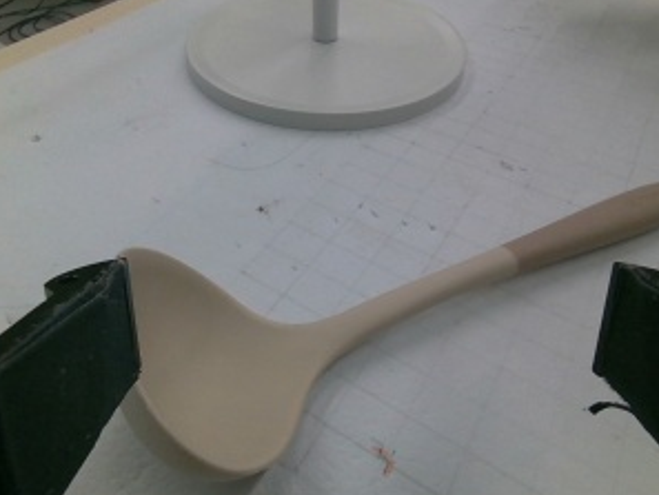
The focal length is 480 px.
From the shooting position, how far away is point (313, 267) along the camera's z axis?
22.8cm

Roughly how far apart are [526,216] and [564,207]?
2.5 cm

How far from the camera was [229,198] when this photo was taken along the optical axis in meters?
0.26

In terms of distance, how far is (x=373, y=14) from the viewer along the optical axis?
0.40m

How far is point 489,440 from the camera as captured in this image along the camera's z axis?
176mm

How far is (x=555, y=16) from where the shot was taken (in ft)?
1.44

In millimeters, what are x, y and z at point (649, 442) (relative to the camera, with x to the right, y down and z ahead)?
(118, 72, 178)

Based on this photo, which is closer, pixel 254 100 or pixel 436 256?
pixel 436 256

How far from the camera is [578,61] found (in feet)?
1.25

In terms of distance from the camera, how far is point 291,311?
0.21m

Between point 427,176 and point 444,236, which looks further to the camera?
point 427,176

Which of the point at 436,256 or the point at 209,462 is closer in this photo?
the point at 209,462

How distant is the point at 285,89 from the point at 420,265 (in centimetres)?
15.6

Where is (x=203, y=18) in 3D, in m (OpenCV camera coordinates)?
(-0.101, -0.182, 0.382)

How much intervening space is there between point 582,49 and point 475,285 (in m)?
0.29

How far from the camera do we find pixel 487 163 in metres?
0.29

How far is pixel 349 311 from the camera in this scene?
199 mm

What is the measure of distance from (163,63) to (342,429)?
301 mm

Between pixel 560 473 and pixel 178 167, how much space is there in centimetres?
23.4

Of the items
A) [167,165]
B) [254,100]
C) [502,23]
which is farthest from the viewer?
[502,23]

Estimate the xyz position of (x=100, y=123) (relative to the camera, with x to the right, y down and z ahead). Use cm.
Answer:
(-14.5, -7.9, 30.1)

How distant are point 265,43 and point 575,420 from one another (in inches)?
12.30

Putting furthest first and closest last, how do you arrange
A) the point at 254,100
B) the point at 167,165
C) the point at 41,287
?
1. the point at 254,100
2. the point at 167,165
3. the point at 41,287
